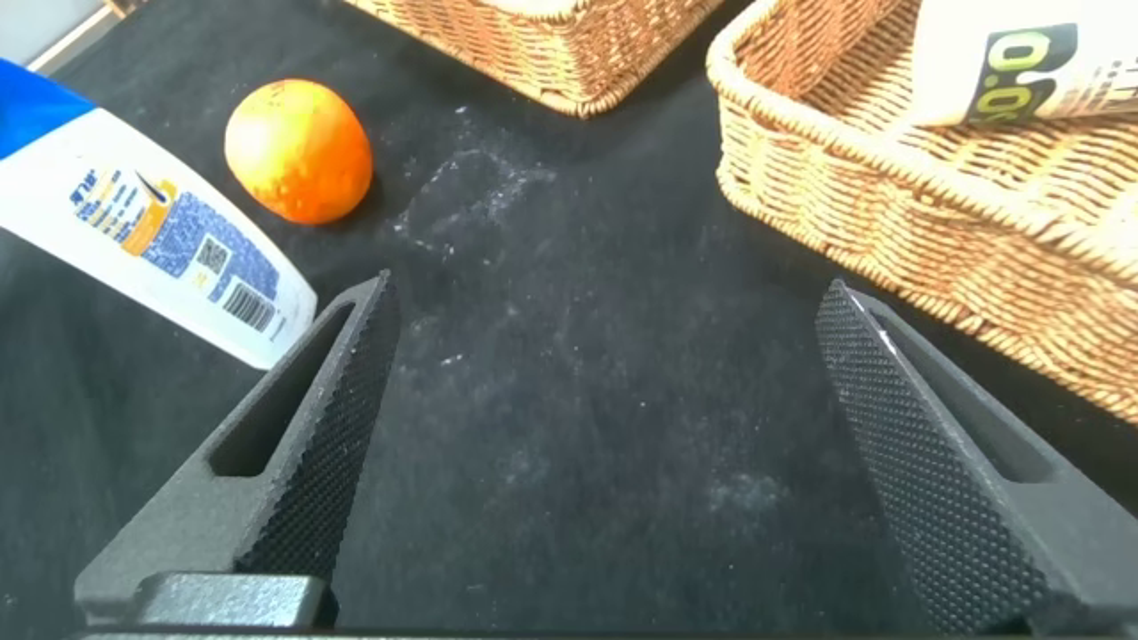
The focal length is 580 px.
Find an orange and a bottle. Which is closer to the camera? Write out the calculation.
Orange: pixel (297, 150), depth ≈ 29.8 cm
Bottle: pixel (104, 203), depth ≈ 21.4 cm
Depths: 21.4 < 29.8
Answer: bottle
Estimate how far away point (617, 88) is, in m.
0.32
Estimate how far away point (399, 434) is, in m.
0.26
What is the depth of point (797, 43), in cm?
25.2
